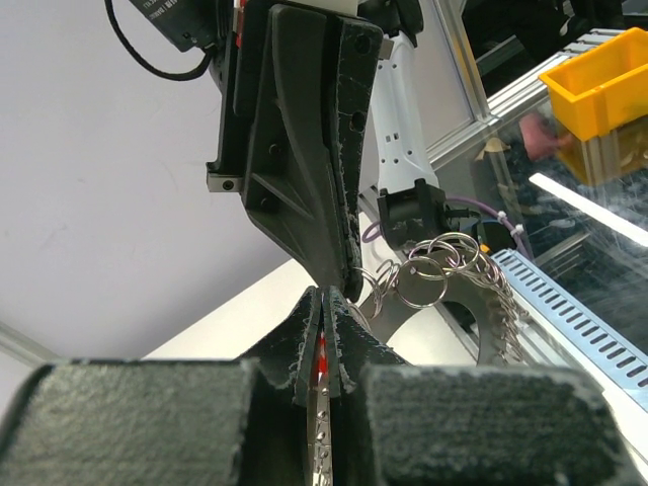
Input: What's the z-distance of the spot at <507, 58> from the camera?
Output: It's roughly 2020 millimeters from the lens.
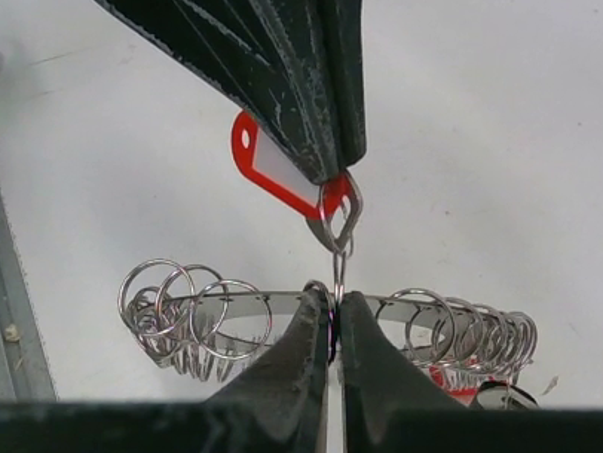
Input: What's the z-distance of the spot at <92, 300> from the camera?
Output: It's roughly 340 millimeters from the lens.
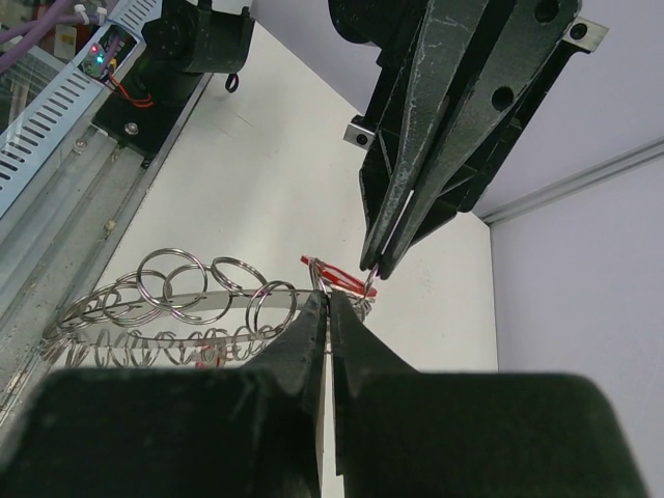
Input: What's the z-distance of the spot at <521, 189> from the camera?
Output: It's roughly 940 millimeters from the lens.
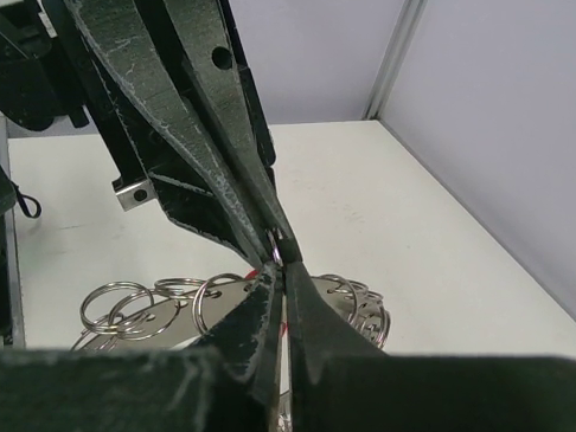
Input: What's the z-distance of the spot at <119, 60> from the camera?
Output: It's roughly 161 millimeters from the lens.
